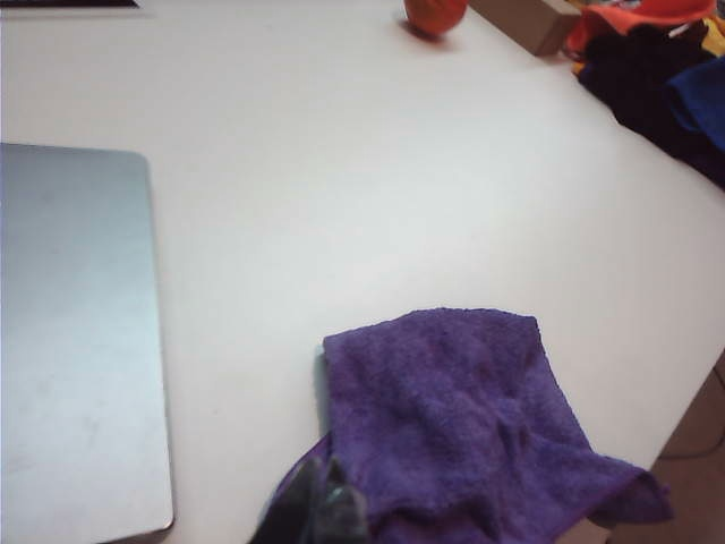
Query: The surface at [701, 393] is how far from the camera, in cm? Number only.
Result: 40.2
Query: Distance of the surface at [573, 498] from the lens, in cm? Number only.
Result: 26.1
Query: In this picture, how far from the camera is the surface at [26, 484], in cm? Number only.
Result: 19.7
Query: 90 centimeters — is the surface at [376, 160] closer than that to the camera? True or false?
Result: true
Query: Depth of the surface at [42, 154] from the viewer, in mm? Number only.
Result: 307
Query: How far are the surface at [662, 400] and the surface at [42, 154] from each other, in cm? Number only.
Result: 44.3
